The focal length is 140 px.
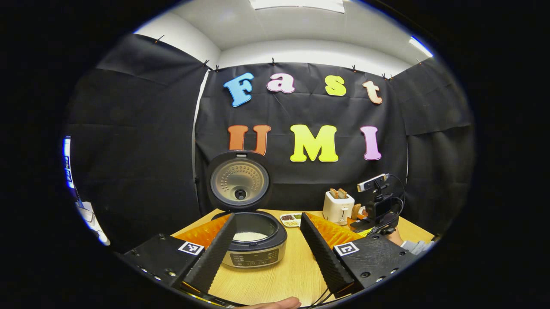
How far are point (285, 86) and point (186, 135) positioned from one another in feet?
2.900

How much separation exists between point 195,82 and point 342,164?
54.86 inches

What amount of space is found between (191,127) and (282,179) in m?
0.823

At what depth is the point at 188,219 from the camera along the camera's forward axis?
0.811 meters

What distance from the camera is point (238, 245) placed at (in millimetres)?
254

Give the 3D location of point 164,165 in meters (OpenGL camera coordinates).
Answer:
(-0.735, -0.072, -0.697)

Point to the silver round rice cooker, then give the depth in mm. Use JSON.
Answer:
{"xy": [254, 244], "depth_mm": 256}

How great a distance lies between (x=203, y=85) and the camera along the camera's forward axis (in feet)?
3.125

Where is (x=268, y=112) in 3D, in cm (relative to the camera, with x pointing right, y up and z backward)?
(-4.2, 36.6, -97.2)

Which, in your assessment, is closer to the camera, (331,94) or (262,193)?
(262,193)

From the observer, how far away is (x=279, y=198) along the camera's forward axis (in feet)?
3.027

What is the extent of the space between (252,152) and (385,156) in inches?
40.63

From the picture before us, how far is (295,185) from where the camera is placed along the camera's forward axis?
3.024 feet

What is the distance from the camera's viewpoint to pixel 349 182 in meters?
0.871

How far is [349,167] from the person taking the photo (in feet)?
2.885

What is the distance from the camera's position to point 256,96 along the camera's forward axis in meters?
0.979

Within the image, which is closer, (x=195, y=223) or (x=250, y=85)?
(x=195, y=223)

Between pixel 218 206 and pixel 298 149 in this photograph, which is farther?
pixel 298 149
